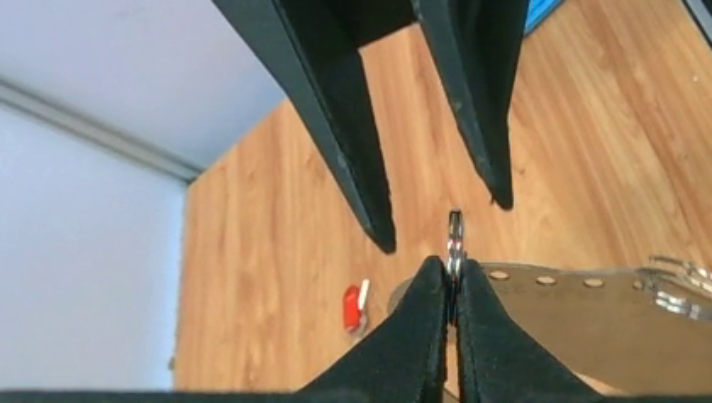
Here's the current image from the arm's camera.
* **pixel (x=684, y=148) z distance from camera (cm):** 48.9
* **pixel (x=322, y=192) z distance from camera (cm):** 82.2
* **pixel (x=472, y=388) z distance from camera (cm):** 8.6
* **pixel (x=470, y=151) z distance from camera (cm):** 16.0
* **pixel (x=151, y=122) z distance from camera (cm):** 107.3
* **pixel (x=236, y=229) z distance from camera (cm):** 94.2
